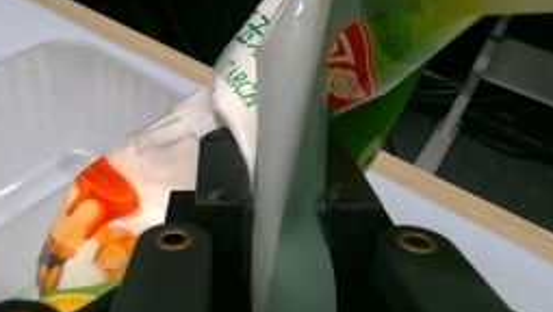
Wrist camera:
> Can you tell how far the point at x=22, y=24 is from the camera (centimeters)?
46.8 centimeters
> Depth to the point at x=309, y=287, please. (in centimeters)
7.4 centimeters
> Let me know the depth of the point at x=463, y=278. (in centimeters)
6.4 centimeters
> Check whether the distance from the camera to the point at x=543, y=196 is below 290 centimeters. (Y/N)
Y
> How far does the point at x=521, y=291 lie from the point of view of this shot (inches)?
13.1 inches
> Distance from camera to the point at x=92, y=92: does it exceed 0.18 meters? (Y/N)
Y
